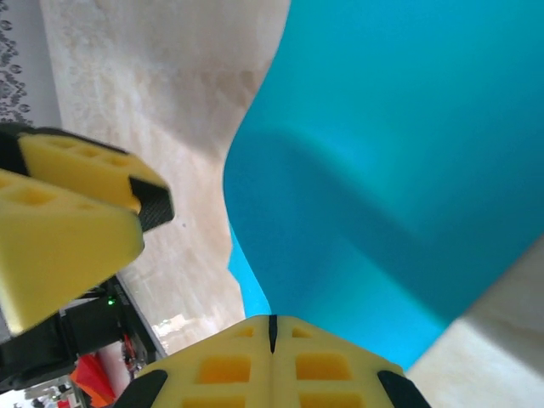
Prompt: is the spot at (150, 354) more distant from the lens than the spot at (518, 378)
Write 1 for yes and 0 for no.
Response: 1

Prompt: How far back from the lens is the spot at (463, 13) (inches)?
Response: 3.0 inches

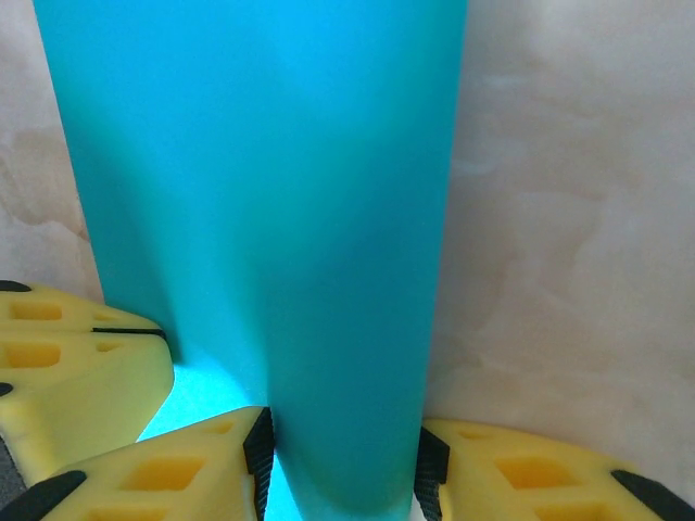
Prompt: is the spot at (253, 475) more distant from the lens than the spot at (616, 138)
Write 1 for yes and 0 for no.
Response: 1

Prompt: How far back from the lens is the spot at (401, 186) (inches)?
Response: 2.6 inches

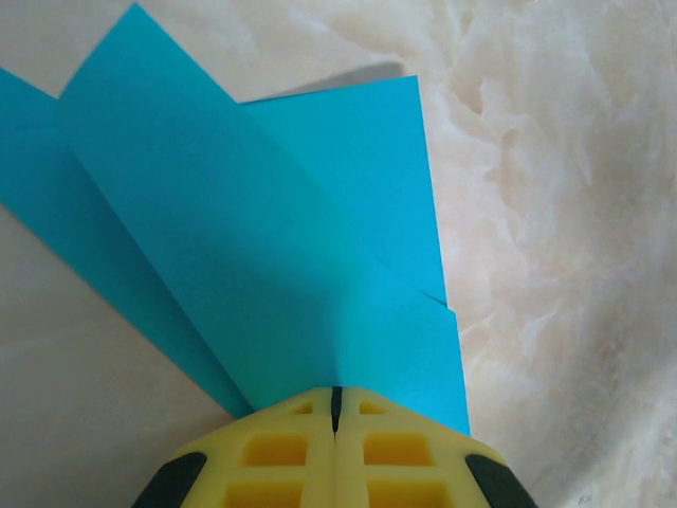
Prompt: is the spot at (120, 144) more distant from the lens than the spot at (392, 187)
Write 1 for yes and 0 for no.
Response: 0

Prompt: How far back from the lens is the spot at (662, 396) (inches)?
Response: 9.1 inches

